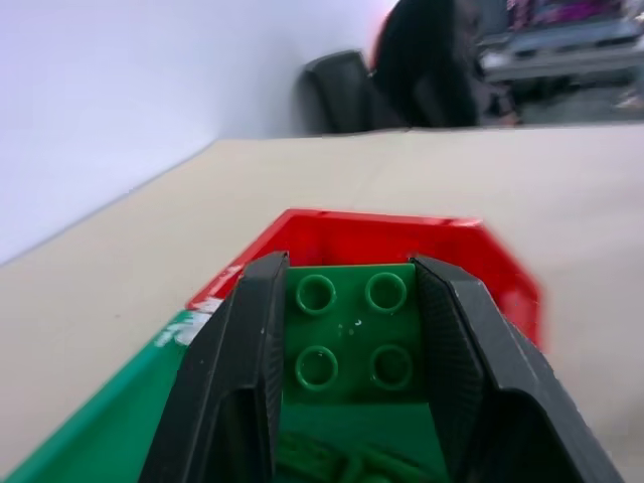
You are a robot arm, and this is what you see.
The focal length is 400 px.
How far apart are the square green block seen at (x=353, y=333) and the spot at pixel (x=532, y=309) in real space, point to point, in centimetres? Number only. 18.0
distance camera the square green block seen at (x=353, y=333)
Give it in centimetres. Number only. 8.6
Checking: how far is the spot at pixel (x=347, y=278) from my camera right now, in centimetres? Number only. 8.9
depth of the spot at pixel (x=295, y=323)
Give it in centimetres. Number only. 8.6
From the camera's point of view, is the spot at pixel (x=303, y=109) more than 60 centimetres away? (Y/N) Y.
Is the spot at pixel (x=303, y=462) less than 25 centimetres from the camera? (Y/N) Y.
